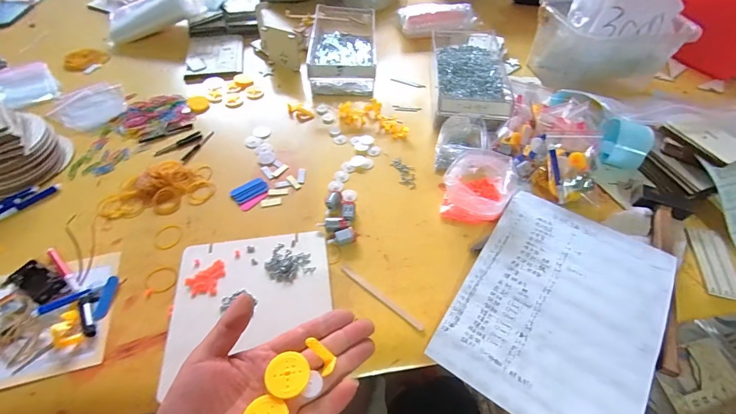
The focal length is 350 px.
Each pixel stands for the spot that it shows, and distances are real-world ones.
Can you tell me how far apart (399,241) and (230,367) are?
10.01 inches

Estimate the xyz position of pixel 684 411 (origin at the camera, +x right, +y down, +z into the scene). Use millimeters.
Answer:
(585, 378, 639)

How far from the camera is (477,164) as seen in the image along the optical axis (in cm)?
49.9

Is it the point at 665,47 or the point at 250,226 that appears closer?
the point at 250,226

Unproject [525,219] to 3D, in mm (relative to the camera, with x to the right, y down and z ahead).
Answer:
(214, 17, 470)

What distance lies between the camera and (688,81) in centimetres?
72.5

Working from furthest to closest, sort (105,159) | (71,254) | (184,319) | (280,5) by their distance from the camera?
(280,5)
(105,159)
(71,254)
(184,319)

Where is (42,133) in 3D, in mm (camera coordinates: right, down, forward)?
(-490, -110, 521)

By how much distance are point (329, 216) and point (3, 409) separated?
37.7 centimetres

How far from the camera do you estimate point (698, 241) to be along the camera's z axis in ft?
1.555

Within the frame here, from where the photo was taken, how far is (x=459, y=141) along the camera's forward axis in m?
0.574

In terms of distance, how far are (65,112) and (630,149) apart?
930mm

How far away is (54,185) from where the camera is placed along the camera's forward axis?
19.87 inches

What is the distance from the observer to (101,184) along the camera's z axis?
0.512 m

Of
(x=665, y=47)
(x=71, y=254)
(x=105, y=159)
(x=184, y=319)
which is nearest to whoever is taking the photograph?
(x=184, y=319)

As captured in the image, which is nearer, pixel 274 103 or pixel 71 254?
pixel 71 254

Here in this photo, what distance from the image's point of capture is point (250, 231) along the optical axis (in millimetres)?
475

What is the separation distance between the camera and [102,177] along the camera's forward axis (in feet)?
1.709

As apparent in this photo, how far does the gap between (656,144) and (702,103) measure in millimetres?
312

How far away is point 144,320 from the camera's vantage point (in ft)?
1.267

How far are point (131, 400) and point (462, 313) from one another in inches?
14.32

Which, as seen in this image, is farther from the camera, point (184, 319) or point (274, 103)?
point (274, 103)

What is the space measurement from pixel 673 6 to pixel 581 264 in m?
0.480
